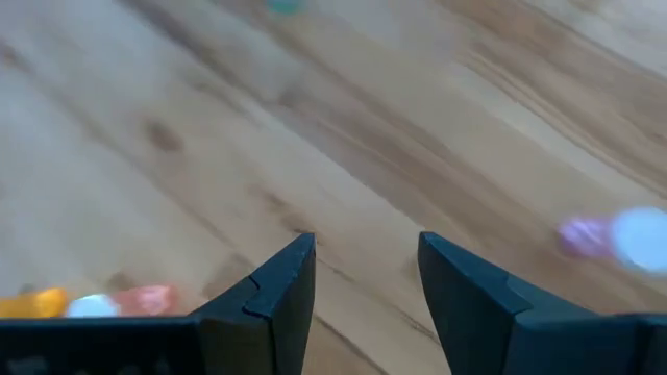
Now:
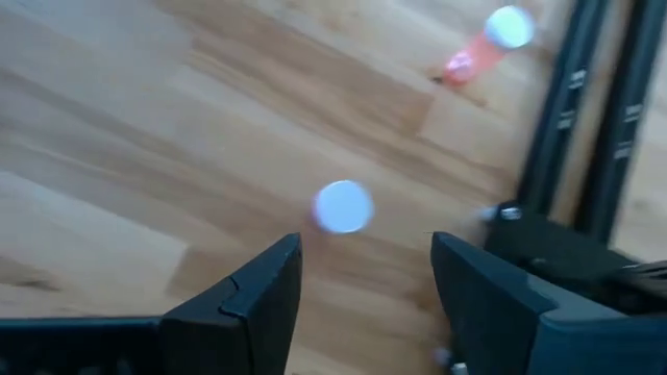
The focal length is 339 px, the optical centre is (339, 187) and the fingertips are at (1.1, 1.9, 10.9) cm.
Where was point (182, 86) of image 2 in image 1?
[453, 85]
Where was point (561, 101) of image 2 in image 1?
out of view
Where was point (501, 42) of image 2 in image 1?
out of view
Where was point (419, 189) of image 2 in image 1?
out of view
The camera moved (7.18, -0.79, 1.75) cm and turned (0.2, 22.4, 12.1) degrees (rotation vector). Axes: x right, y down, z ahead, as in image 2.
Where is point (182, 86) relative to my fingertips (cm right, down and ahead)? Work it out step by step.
In image 1: (453, 85)
Lens distortion: small
Corrected for the turn = (453, 85) rotated by (-0.2, -22.4, -12.1) degrees = (295, 83)
Shift in x = 295 − 182 = 113 px
Pixels from centre = 295 − 339 = -44 px
Depth = (focal length × move right − pixels from centre × move ahead) / shift = (339 × 7.18 − (-44) × 1.75) / 113 = (2434.02 − (-77)) / 113 = 2511.02 / 113 = 22.2 cm
Right of the camera = (x − centre x) × depth / focal length = (182 − 339) × 22.2 / 339 = -10.3 cm
Down from the camera = (y − centre y) × depth / focal length = (86 − 187) × 22.2 / 339 = -6.6 cm
Offset = (right, down, depth) − fingertips = (-10.3, -6.6, 22.2) − (1.1, 1.9, 10.9) = (-11.4, -8.5, 11.3) cm
Between the fingers? no
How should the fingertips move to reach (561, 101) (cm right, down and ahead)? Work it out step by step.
In image 1: out of view, so can't triangulate
Estimated depth ≈ 25.5 cm
Right of the camera ≈ 16.9 cm
Down from the camera ≈ -6.6 cm
Offset = (right, down, depth) − fingertips = (16.9, -6.6, 25.5) − (1.1, 1.9, 10.9) = (15.8, -8.5, 14.6) cm
Between the fingers? no
